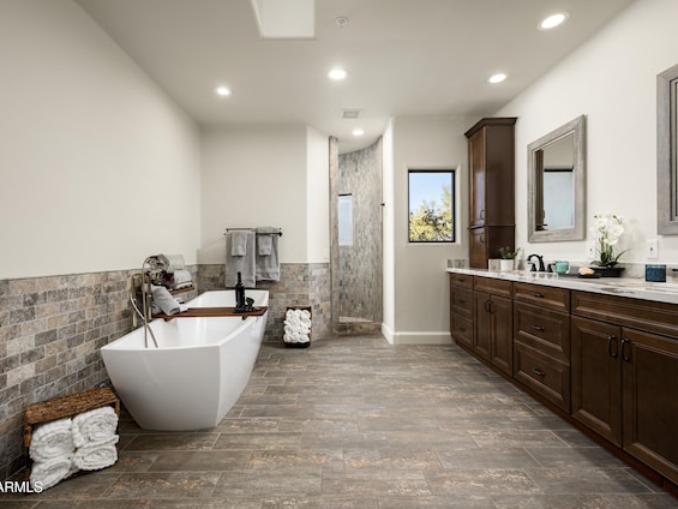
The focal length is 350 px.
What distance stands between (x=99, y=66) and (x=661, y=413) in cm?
379

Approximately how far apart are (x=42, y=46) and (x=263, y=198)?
2.64m

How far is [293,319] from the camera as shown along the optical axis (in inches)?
166

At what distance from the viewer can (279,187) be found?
4475 millimetres

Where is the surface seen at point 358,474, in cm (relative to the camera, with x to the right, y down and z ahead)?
(10, 109, 175)

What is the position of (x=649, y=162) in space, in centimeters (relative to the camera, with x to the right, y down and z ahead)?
(193, -57, 217)

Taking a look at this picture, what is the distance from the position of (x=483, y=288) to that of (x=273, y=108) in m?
2.94

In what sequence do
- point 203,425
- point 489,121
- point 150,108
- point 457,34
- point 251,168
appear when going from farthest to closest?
point 251,168, point 489,121, point 150,108, point 457,34, point 203,425

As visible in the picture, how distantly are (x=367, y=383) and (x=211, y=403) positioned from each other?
134 centimetres

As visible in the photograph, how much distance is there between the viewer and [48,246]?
2.00 m

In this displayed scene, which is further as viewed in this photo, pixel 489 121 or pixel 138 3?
pixel 489 121

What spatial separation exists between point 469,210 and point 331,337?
2.37 meters

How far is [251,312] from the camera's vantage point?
3.11m

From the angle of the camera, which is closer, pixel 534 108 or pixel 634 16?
pixel 634 16

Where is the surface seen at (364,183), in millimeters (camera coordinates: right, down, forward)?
(400, -1131, 5571)

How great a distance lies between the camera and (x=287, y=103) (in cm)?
383

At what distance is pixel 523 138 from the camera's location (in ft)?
11.9

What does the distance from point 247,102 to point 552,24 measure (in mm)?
2814

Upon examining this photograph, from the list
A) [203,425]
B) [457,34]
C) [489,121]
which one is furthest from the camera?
[489,121]

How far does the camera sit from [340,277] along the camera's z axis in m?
5.73

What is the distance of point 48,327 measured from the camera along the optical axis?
1.98 m

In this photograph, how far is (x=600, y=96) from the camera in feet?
8.49
